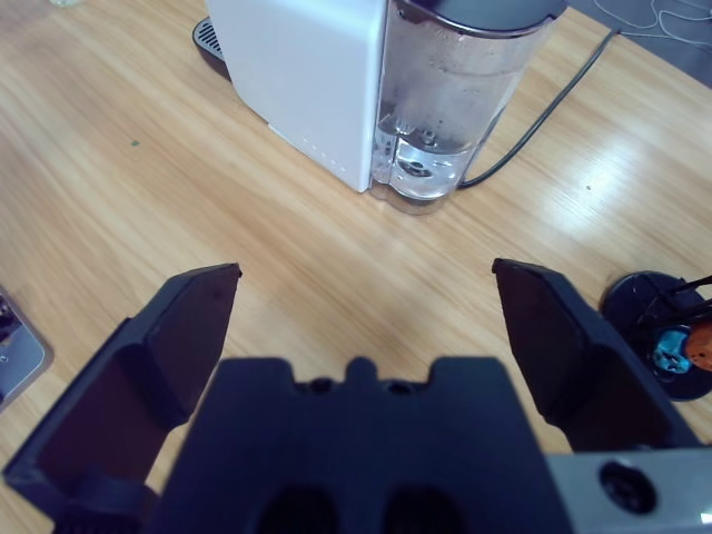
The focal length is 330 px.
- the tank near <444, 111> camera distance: 0.203 metres.
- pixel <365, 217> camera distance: 0.306 metres.
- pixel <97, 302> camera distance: 0.266 metres.
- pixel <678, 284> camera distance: 0.286 metres.
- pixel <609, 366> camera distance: 0.068 metres.
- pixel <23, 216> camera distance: 0.289 metres.
